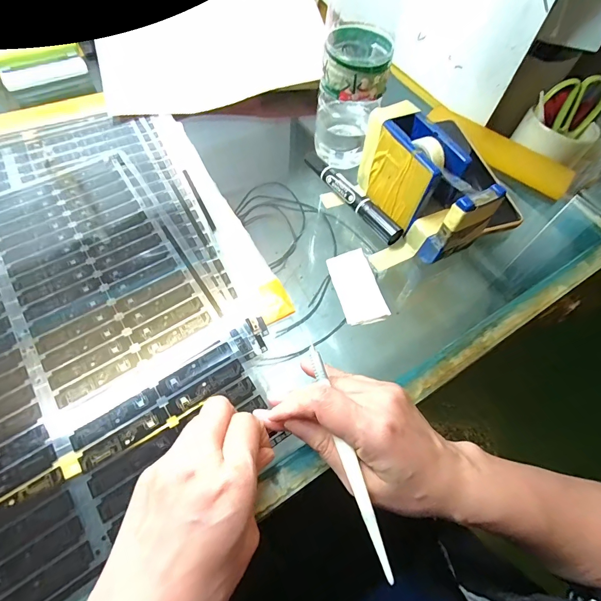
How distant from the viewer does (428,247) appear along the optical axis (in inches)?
12.63

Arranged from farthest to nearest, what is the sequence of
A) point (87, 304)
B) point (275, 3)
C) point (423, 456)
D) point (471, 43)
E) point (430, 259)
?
point (275, 3) > point (471, 43) > point (430, 259) > point (87, 304) > point (423, 456)

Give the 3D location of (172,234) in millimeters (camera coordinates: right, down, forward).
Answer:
(-121, -62, 328)

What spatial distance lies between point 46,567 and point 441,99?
0.622 meters

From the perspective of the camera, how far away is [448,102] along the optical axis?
18.70 inches

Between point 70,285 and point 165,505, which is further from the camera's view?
point 70,285

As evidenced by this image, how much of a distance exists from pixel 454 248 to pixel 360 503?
22.7 centimetres

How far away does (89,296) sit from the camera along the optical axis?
0.292 metres

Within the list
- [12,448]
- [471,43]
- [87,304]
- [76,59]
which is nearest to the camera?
[12,448]

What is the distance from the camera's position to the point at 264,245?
0.547 m

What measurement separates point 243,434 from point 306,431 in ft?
0.140

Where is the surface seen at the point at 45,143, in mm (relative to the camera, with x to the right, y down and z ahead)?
(-279, -172, 381)

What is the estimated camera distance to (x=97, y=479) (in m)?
0.229

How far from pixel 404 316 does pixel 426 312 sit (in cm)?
4.0

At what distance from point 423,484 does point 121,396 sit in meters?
0.213

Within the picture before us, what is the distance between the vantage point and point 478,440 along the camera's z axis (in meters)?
1.004

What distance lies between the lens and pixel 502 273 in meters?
0.537

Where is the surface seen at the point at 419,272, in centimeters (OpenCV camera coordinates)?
(18.5, -4.4, 54.0)

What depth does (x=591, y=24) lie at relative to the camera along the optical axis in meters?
0.360

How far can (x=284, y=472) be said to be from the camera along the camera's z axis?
245 millimetres

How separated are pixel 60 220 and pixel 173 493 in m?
0.285

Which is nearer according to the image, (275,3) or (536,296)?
(536,296)
